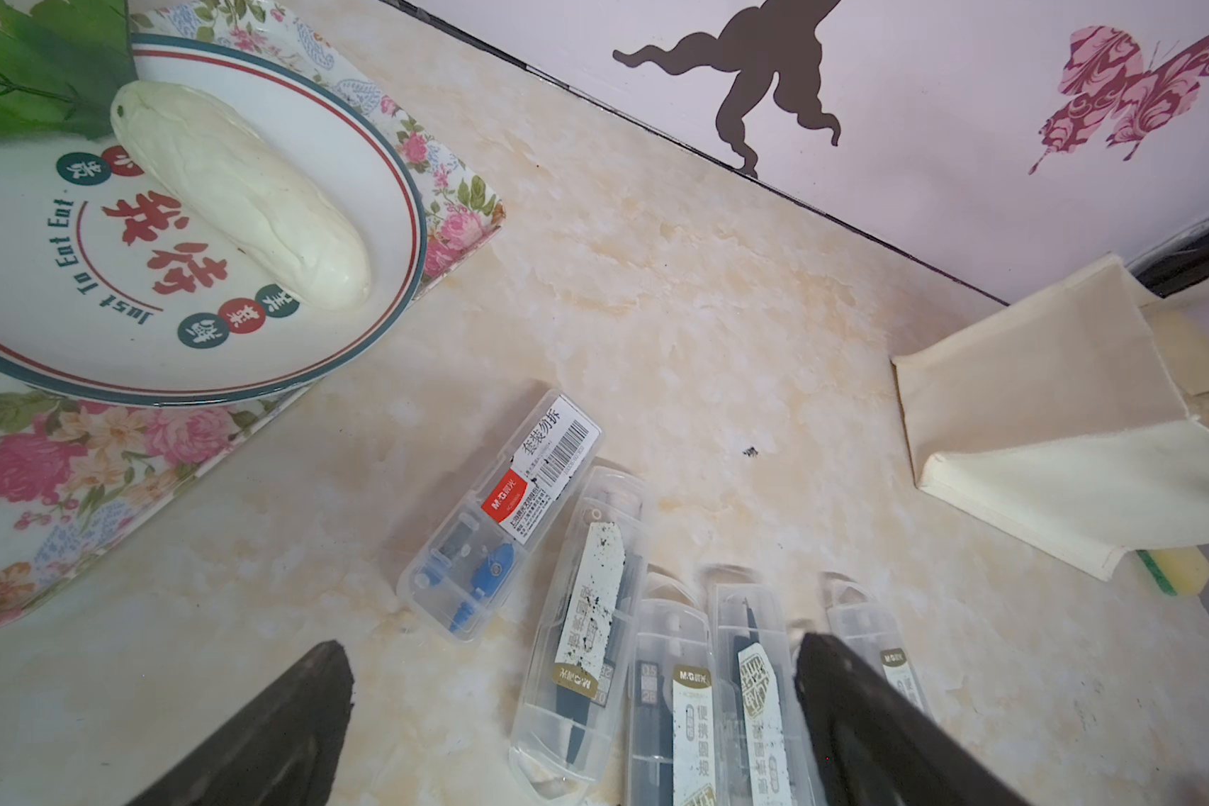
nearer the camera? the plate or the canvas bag The plate.
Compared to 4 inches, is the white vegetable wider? No.
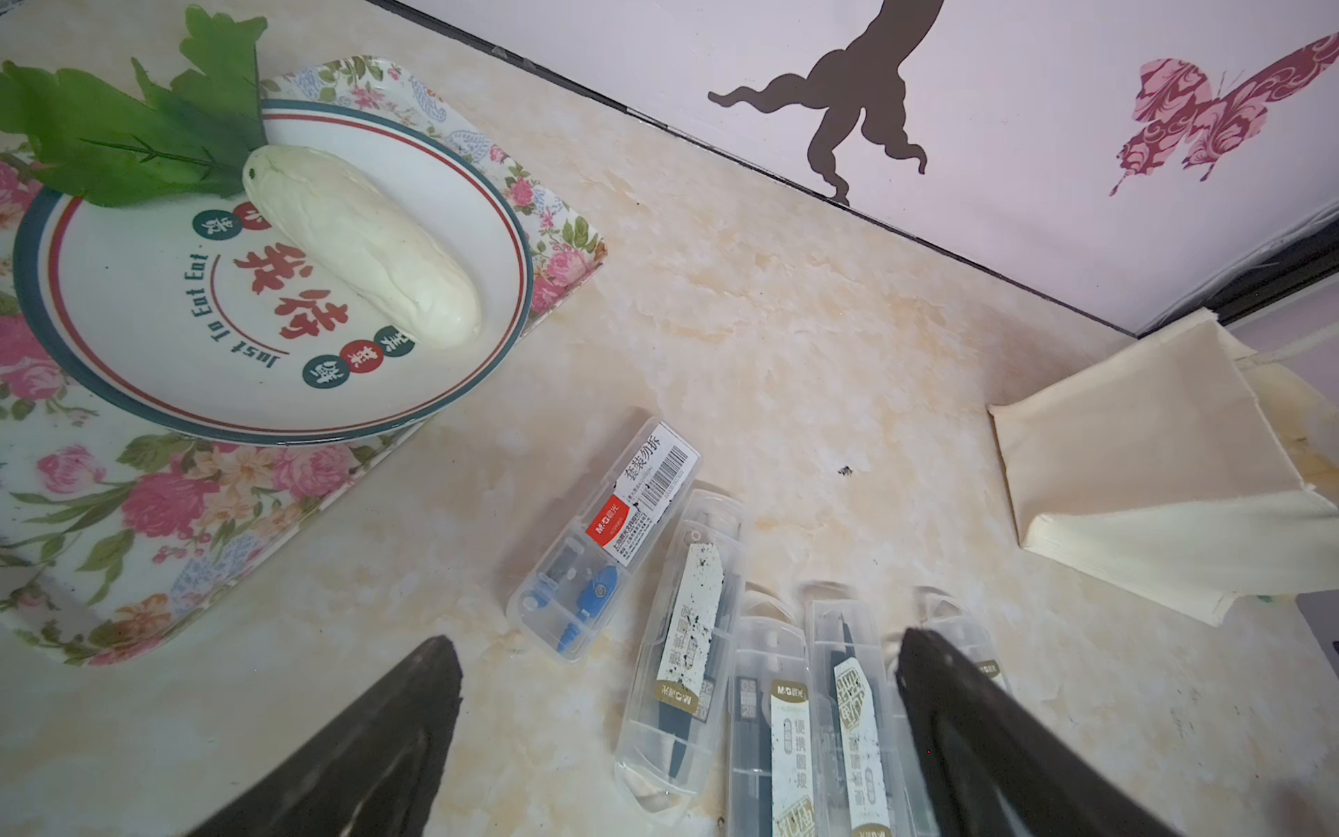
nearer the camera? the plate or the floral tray The floral tray.
